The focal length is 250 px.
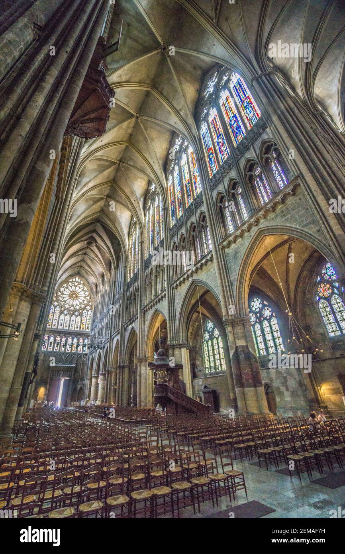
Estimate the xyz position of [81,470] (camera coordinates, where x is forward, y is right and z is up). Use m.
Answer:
(3.54, -1.30, -2.76)

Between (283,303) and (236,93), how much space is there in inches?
515

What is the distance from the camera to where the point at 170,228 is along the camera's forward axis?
19.9 meters

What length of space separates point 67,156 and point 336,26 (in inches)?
565

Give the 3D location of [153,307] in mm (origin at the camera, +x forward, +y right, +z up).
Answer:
(20688, -1545, -2541)

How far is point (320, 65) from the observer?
1291 cm

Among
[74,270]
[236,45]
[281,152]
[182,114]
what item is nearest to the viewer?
[281,152]

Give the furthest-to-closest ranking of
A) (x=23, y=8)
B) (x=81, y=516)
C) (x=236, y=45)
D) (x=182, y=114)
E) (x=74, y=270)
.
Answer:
(x=74, y=270) → (x=182, y=114) → (x=236, y=45) → (x=23, y=8) → (x=81, y=516)

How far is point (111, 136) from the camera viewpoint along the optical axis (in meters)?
21.6

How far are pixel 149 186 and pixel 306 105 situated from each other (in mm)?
17390

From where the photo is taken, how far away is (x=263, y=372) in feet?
54.2

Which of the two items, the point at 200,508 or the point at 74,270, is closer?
the point at 200,508

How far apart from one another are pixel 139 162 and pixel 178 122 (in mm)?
6666

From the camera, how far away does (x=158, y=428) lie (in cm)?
861

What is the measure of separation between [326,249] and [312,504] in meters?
7.07

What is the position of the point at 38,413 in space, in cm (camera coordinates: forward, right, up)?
(1756, -946, -969)

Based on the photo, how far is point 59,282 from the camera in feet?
140

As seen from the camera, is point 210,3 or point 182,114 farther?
point 182,114

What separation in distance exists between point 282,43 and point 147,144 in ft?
41.7

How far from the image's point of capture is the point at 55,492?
3.38 meters

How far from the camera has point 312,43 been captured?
12.3m

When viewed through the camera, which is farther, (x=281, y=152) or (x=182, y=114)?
(x=182, y=114)

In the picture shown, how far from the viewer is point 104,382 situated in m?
31.2
